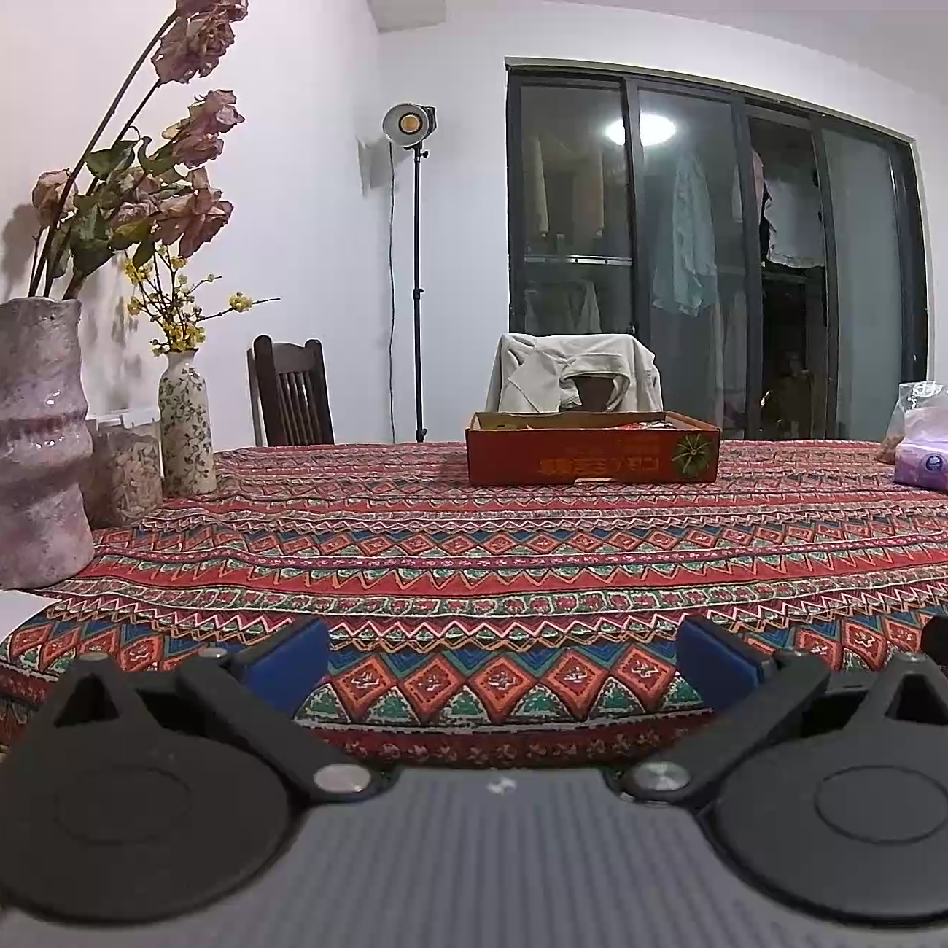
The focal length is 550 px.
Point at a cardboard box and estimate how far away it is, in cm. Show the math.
Position in the image: (571, 445)
Edge pixels: (467, 449), (718, 447)
Span in the image = √((718 − 467)² + (449 − 447)²) = 251 px
True span ≈ 32.6 cm
Distance = focal length × true span / span in the image = 550 × 32.6 / 251 = 71.4 cm
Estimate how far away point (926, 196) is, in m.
2.053
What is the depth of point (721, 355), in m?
2.599
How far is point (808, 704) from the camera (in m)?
0.076
